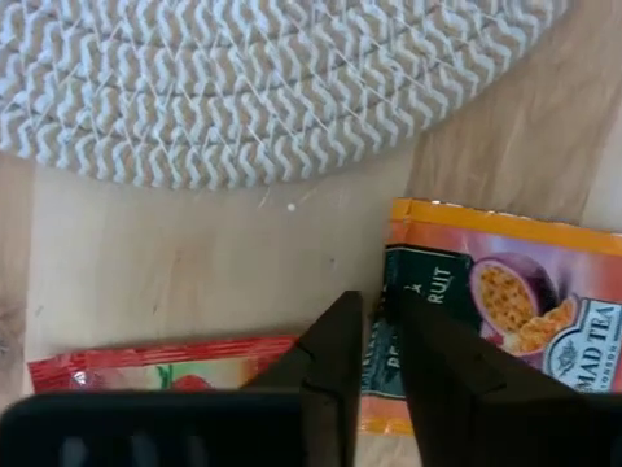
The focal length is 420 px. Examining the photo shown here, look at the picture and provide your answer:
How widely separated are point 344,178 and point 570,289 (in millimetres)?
61

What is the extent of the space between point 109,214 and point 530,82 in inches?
3.94

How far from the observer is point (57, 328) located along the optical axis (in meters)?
0.106

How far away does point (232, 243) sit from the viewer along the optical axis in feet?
0.329

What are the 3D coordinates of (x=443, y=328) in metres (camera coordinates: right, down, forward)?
(0.026, 0.018, 0.079)

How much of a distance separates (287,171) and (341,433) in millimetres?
58

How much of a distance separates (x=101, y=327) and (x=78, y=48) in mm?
63

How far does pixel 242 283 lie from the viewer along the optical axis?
10.3 centimetres

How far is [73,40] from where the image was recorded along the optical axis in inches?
3.35

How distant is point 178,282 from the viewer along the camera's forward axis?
0.337 ft

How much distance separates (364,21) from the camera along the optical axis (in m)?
0.085

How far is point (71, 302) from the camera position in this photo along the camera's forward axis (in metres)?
0.104

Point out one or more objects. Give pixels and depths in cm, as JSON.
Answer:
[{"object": "red sachet", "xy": [160, 366], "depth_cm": 10.5}, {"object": "orange tea sachet", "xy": [535, 318], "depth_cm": 9.8}]

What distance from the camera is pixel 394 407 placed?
0.339 ft

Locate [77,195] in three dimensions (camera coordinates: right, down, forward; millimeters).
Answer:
(-52, -9, 98)
